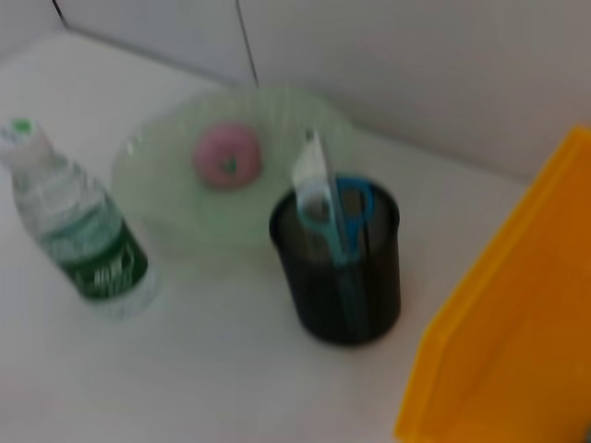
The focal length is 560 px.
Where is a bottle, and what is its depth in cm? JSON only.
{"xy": [68, 212], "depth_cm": 37.1}
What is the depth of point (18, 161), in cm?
34.6
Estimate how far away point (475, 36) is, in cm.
42.3
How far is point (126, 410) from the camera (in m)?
0.40
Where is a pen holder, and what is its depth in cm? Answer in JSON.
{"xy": [347, 304], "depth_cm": 36.4}
